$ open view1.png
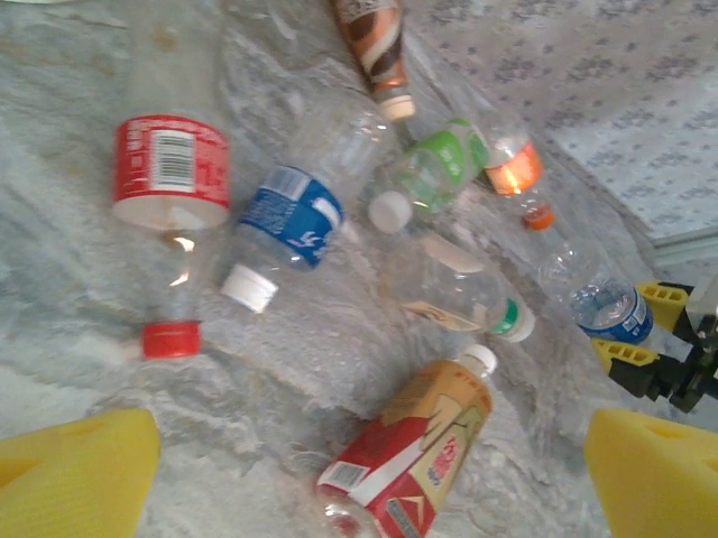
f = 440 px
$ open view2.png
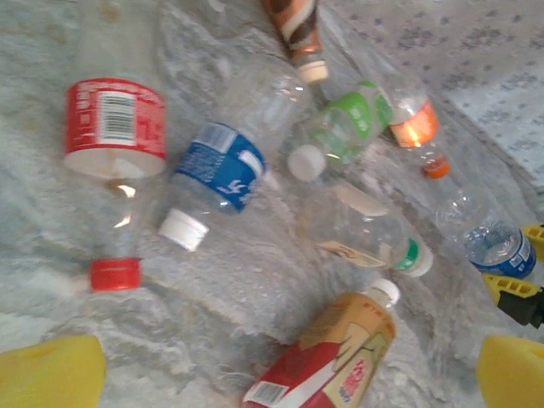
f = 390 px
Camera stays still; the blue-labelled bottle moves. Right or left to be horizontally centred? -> Left.
